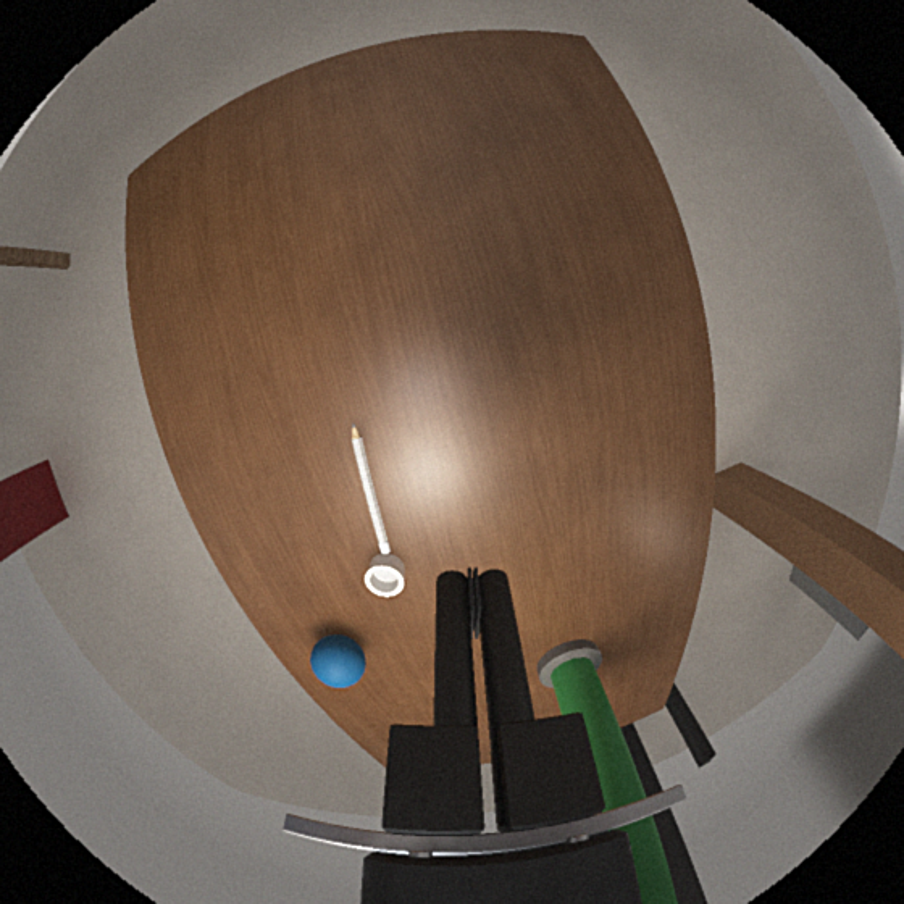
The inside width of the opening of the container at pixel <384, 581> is 2.9cm.
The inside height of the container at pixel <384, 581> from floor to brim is 1.7cm.
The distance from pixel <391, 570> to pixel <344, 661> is 13.0cm.
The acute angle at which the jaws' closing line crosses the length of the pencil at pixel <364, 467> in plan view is 81 deg.
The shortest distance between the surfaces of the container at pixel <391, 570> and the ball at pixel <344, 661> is 8.7cm.
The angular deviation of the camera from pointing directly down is 16 deg.
